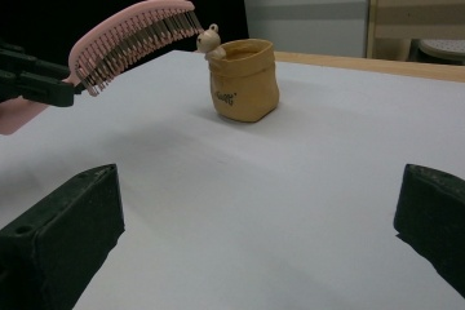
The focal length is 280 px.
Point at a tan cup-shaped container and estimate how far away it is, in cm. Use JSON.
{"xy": [243, 74], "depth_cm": 29.6}
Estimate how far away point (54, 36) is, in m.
1.110
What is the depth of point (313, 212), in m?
0.210
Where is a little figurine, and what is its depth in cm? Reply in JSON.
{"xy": [208, 41], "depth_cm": 30.5}
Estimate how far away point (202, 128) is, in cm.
34.6
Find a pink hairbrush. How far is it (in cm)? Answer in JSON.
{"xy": [153, 22], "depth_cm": 22.6}
